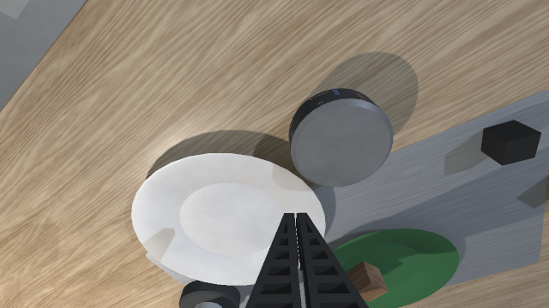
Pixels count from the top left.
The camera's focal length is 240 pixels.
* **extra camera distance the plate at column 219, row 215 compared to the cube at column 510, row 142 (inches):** 2.8
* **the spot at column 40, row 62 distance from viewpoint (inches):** 7.5
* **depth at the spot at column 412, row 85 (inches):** 8.1
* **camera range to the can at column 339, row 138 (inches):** 7.5
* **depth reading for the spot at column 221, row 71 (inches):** 7.7
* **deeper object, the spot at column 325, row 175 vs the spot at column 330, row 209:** spot at column 330, row 209
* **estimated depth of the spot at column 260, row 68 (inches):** 7.7
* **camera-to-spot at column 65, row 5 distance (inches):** 36.2
